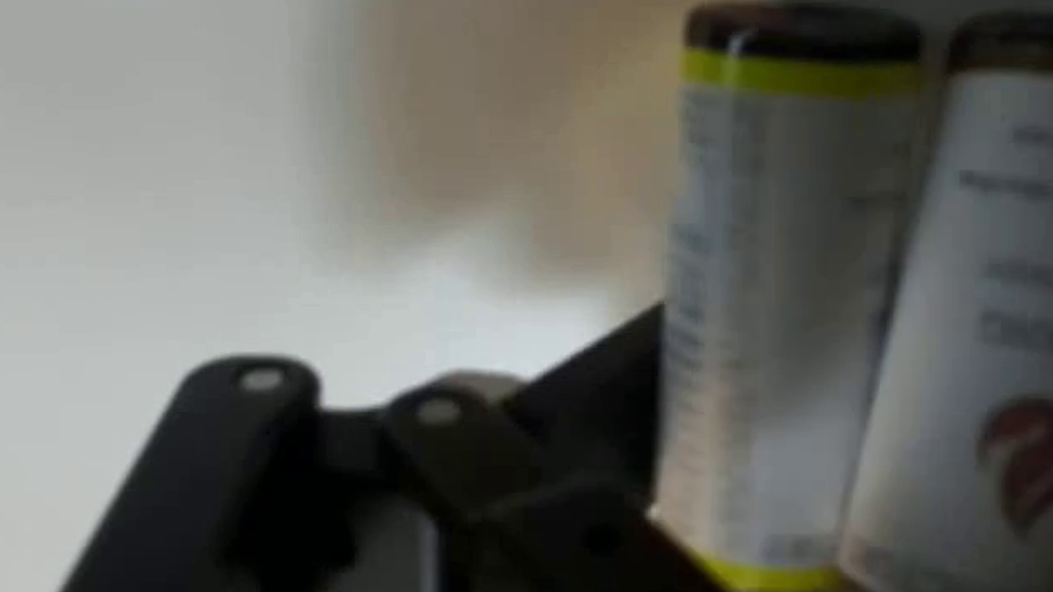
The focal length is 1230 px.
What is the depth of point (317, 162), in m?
0.154
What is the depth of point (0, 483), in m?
0.187
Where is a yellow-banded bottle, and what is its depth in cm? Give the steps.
Pixel: (786, 303)
Edges: (666, 291), (884, 306)
Size in pixels = sqrt((884 - 666)**2 + (306 - 291)**2) = 219 px
Actual size ~ 2.2 cm
Depth = focal length * actual size / size in pixels = 1230 * 2.2 / 219 = 12.4 cm
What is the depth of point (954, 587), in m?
0.120
